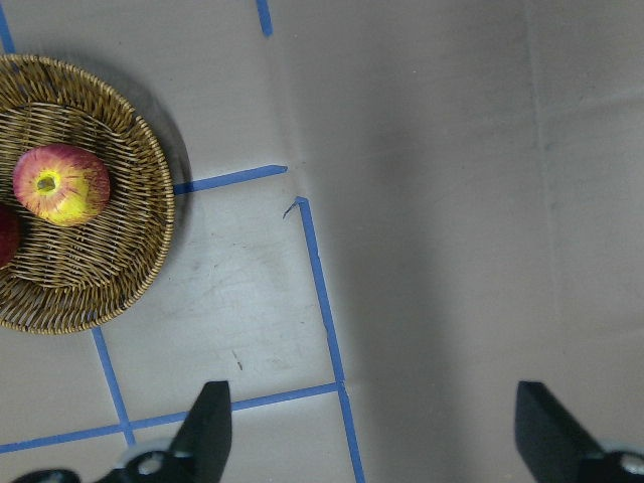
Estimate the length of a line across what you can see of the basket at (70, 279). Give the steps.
Real span: about 23.2 cm
Edges: (87, 72), (87, 328)
Apparent span = 328 - 72 = 256 px
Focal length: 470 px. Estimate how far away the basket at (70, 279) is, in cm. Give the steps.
Depth = focal length * real span / apparent span = 470 * 23.2 / 256 = 42.6 cm
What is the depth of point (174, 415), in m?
0.510
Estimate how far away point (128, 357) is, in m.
0.494
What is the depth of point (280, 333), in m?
0.493
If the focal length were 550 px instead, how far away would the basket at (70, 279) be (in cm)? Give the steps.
Depth = focal length * real span / apparent span = 550 * 23.2 / 256 = 49.8 cm
